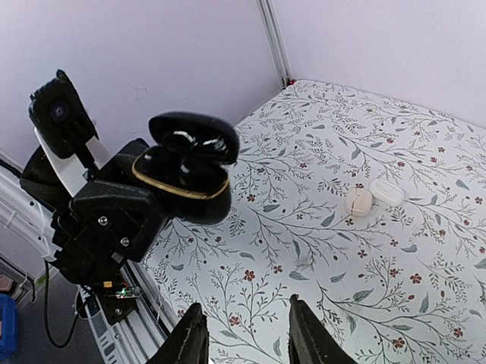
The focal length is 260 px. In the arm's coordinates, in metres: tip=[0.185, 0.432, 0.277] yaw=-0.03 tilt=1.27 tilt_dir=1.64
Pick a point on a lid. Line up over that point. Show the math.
Lid: at (190, 134)
Spot straight below the gripper: below the picture
Offset right in the picture ≈ -0.013 m
Offset up in the picture ≈ 0.070 m
Picture right, in the arm's axes = (cos(yaw), sin(yaw)) = (cos(-0.03), sin(-0.03)) = (1.000, -0.030)
Picture up, in the arm's axes = (-sin(yaw), cos(yaw)) = (0.030, 1.000)
Move = offset right × picture right + offset up × picture up = -0.013 × (1.000, -0.030) + 0.070 × (0.030, 1.000) = (-0.011, 0.070) m
Goal = tip + move = (0.185, 0.432) + (-0.011, 0.070) = (0.174, 0.502) m
Length of the move = √((-0.011)² + 0.070²) = 0.071 m
Lined up already (within 0.02 m)? 0.071 ≥ 0.02, so no
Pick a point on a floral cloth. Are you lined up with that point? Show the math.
Floral cloth: at (392, 278)
Spot straight below the gripper: below the picture
Offset right in the picture ≈ 0.130 m
Offset up in the picture ≈ 0.095 m
Picture right, in the arm's axes = (cos(yaw), sin(yaw)) = (cos(-0.03), sin(-0.03)) = (1.000, -0.030)
Picture up, in the arm's axes = (-sin(yaw), cos(yaw)) = (0.030, 1.000)
Move = offset right × picture right + offset up × picture up = 0.130 × (1.000, -0.030) + 0.095 × (0.030, 1.000) = (0.133, 0.091) m
Goal = tip + move = (0.185, 0.432) + (0.133, 0.091) = (0.318, 0.523) m
Length of the move = √(0.133² + 0.091²) = 0.161 m
Lined up (within 0.02 m)? 0.161 ≥ 0.02, so no
